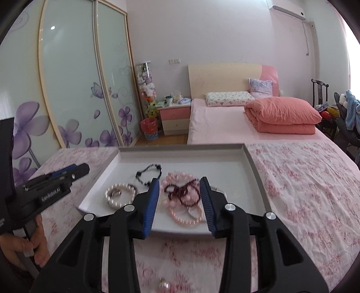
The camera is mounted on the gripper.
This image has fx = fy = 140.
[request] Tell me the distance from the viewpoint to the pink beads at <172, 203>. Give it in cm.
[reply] 20.9cm
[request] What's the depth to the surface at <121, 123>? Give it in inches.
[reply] 67.4in
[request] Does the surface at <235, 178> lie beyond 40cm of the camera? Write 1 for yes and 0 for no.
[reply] 0
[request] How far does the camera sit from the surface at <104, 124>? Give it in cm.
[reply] 138.9cm
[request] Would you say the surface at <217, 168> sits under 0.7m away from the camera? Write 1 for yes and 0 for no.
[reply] 1
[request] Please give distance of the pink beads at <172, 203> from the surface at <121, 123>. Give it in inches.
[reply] 68.0in
